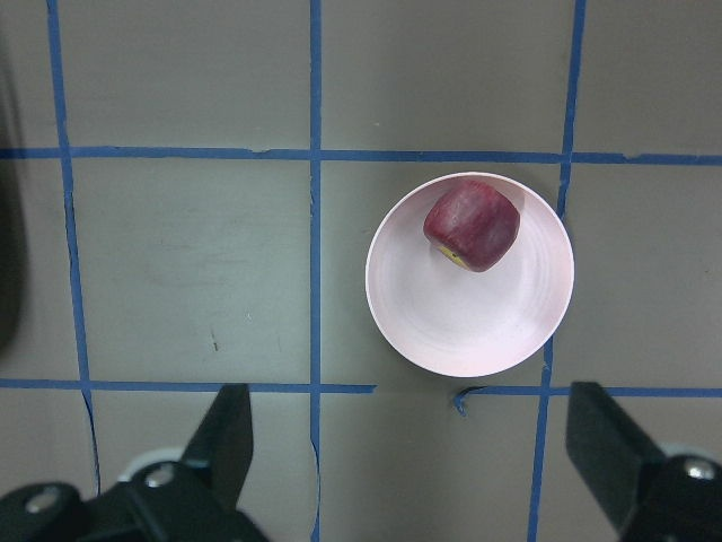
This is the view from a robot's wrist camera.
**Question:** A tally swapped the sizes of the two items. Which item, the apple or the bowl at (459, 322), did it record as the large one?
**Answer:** the apple

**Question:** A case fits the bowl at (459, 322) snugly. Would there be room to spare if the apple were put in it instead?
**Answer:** yes

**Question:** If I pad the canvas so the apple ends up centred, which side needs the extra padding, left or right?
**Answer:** right

